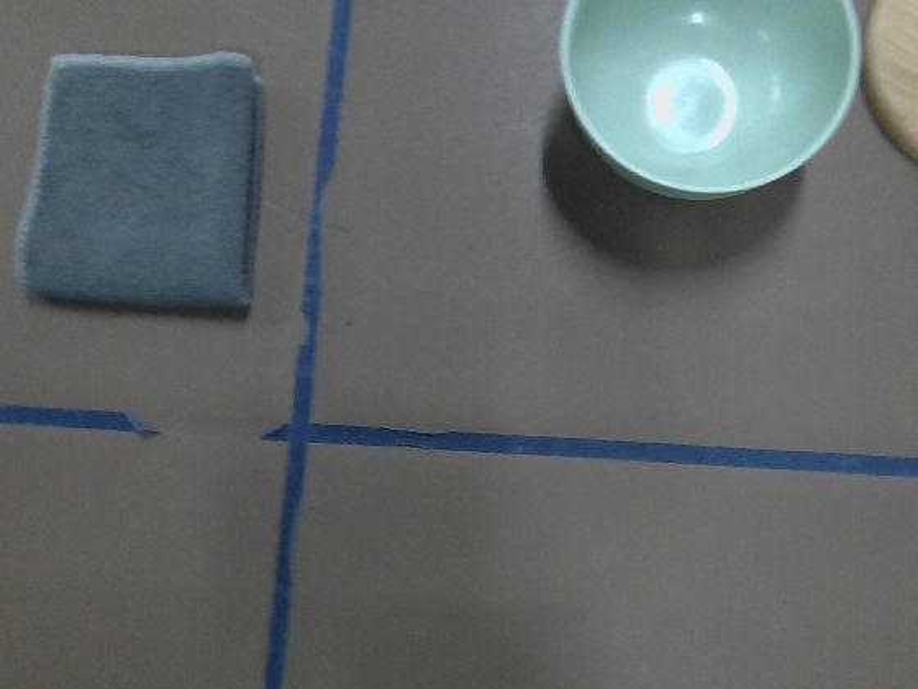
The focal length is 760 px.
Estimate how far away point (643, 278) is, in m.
0.394
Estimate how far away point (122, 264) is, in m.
0.383
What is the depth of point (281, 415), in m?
0.391
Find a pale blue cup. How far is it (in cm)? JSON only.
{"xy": [705, 97], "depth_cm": 39.3}
